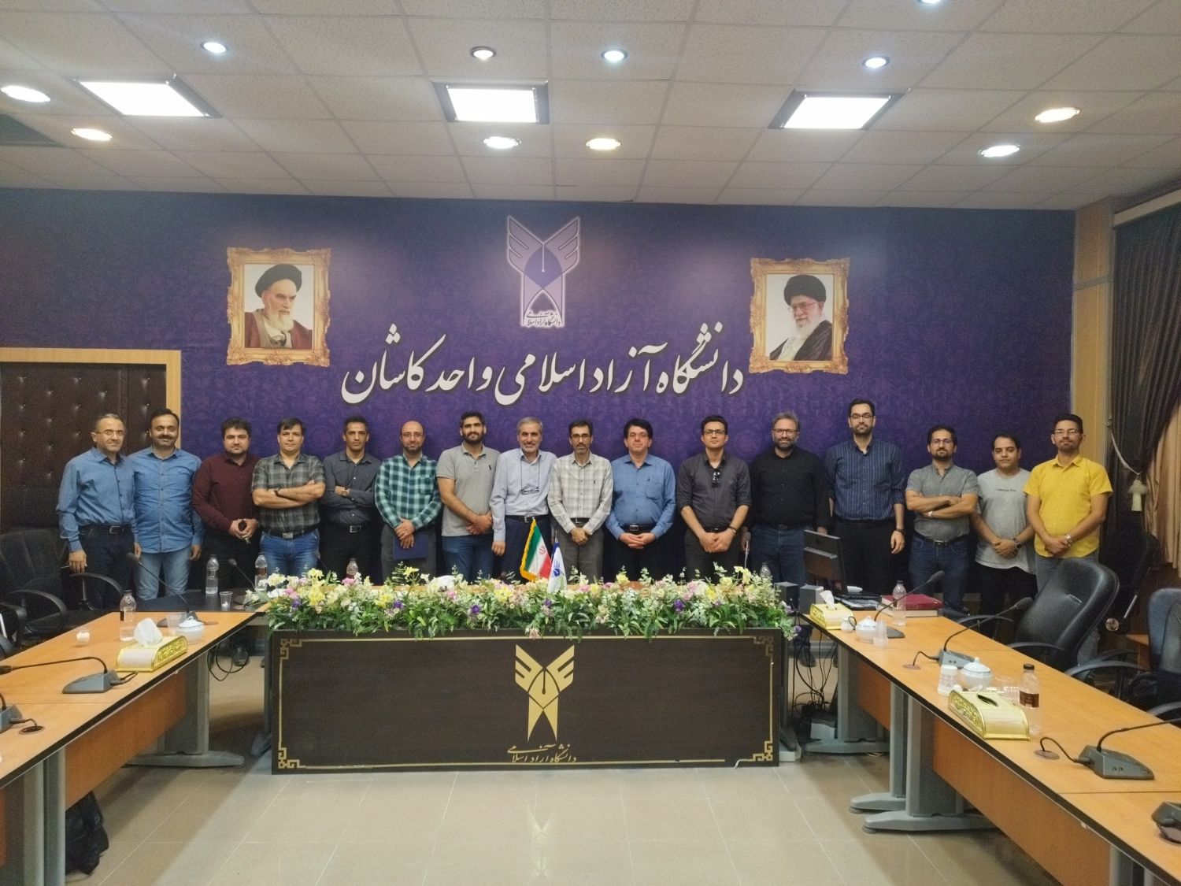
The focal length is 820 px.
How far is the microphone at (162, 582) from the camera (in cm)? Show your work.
Opposite edges: (136, 600), (206, 600)
Real span across the view ~ 33.9 cm
Apparent span = 206 - 136 = 70 px
Distance = focal length * real span / apparent span = 820 * 33.9 / 70 = 397.1 cm
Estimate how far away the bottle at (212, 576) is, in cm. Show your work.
Opposite edges: (212, 556), (211, 597)
Real span across the view ~ 23.3 cm
Apparent span = sqrt((212 - 211)**2 + (597 - 556)**2) = 41 px
Distance = focal length * real span / apparent span = 820 * 23.3 / 41 = 466.0 cm
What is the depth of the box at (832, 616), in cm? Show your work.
Opposite edges: (808, 614), (852, 614)
Real span across the view ~ 22.1 cm
Apparent span = 852 - 808 = 44 px
Distance = focal length * real span / apparent span = 820 * 22.1 / 44 = 411.9 cm
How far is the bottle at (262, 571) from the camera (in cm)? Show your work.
Opposite edges: (260, 552), (258, 590)
Real span across the view ~ 21.6 cm
Apparent span = sqrt((260 - 258)**2 + (590 - 552)**2) = 38 px
Distance = focal length * real span / apparent span = 820 * 21.6 / 38 = 466.1 cm
